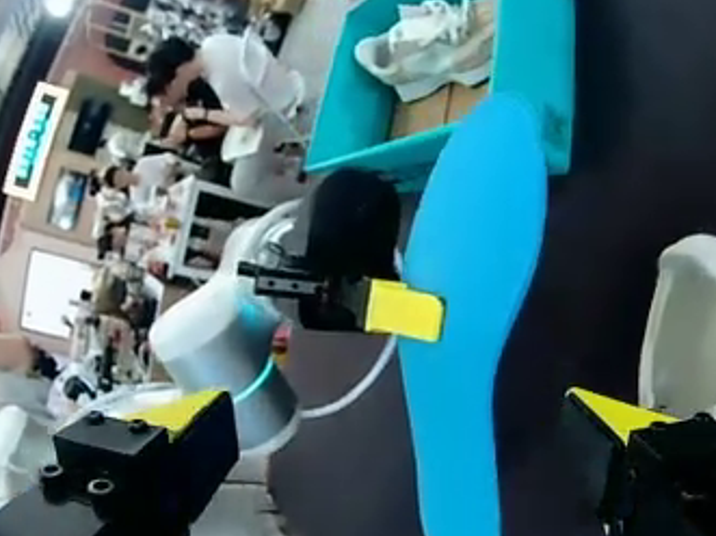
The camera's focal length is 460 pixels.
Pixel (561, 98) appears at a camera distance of 43.4 cm.
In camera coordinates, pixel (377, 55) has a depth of 64.4 cm.
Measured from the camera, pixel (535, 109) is 40.9 cm away.
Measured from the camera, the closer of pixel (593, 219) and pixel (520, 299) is pixel (520, 299).
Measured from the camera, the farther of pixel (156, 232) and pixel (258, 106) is pixel (156, 232).
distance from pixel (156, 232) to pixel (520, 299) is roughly 277.4 cm
